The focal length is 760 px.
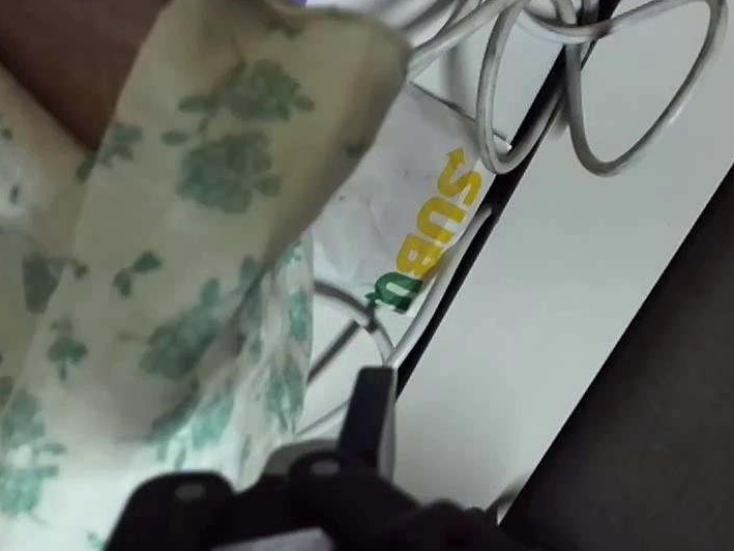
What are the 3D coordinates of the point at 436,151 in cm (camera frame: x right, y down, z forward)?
(4.0, -7.0, 43.4)

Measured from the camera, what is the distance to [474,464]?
1.923ft

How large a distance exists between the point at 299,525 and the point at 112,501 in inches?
2.04

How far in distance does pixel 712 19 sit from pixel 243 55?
0.391 metres

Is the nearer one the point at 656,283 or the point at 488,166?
the point at 488,166

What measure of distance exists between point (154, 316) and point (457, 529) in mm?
69

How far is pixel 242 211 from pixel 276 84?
0.072 feet

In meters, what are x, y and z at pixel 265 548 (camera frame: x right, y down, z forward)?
(-0.015, 0.040, 0.111)

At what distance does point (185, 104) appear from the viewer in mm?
133

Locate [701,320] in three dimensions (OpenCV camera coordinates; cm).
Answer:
(24.2, 3.2, 52.5)

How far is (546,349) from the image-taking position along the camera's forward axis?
1.799 feet

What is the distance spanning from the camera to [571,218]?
1.624 feet

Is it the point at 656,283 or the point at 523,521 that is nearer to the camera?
the point at 656,283

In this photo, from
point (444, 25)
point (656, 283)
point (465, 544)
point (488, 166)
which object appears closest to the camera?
point (465, 544)

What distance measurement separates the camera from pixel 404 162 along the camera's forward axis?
17.02 inches

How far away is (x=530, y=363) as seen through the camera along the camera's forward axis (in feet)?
1.803

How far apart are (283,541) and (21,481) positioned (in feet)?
0.197

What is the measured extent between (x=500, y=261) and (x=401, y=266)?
7.3cm

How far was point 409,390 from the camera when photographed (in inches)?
20.80

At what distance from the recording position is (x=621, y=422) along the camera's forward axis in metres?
0.569

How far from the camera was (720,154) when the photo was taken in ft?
1.658

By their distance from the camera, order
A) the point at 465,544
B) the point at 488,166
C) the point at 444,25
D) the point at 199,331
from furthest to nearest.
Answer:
the point at 488,166 > the point at 444,25 > the point at 199,331 > the point at 465,544

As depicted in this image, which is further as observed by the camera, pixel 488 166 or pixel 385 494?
pixel 488 166
